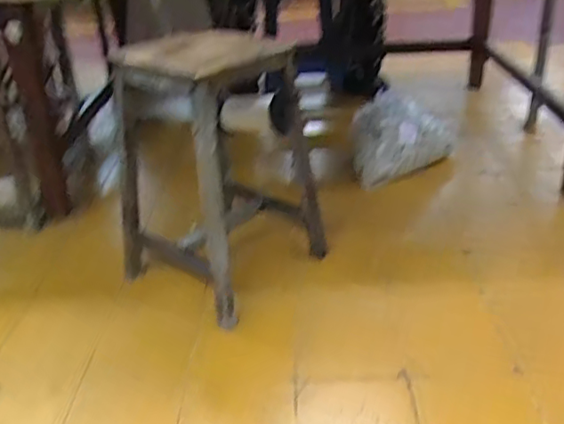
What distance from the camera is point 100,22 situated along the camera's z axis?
2059 millimetres

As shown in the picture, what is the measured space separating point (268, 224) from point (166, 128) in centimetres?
77.0

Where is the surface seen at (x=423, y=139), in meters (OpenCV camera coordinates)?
(0.394, -0.202, 1.625)

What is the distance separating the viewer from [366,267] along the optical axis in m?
1.501

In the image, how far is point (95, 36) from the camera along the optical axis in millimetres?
2074

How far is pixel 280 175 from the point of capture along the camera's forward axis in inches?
66.03

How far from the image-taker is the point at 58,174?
5.057 ft

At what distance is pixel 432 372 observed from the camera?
108.5cm

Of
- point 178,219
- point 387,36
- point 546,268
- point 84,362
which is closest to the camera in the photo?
point 84,362

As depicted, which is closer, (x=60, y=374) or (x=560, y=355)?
(x=60, y=374)

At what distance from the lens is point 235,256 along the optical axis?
140.1 cm

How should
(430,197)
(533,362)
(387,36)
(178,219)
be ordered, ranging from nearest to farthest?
(533,362) → (430,197) → (178,219) → (387,36)

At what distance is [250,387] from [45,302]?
486 millimetres

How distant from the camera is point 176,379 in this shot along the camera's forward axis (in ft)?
3.356

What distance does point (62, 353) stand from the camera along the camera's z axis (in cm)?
108.9

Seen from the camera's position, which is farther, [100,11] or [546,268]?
[100,11]

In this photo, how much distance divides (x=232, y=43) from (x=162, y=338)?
61.9 cm

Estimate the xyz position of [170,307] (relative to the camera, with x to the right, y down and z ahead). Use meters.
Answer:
(-0.217, 0.186, 1.133)

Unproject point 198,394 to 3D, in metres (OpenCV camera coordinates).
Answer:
(-0.145, 0.317, 1.013)

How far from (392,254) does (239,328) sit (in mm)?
535

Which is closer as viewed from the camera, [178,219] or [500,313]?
[500,313]

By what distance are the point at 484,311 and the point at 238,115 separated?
658mm

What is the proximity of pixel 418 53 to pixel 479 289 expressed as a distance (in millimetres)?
1368
